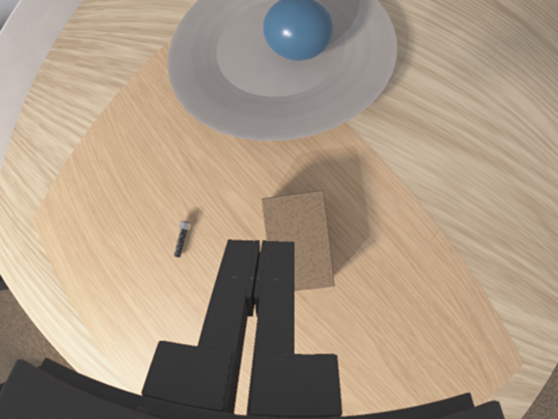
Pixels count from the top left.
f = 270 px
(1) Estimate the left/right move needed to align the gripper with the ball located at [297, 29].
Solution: right 1.6 cm
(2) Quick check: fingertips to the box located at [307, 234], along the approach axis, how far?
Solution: around 8.6 cm
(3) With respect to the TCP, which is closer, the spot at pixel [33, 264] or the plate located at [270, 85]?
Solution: the plate located at [270, 85]
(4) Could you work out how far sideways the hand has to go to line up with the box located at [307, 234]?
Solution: right 2.6 cm
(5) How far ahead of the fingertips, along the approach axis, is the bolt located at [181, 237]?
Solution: around 11.0 cm
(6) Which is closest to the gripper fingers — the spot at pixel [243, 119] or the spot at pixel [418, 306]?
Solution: the spot at pixel [243, 119]
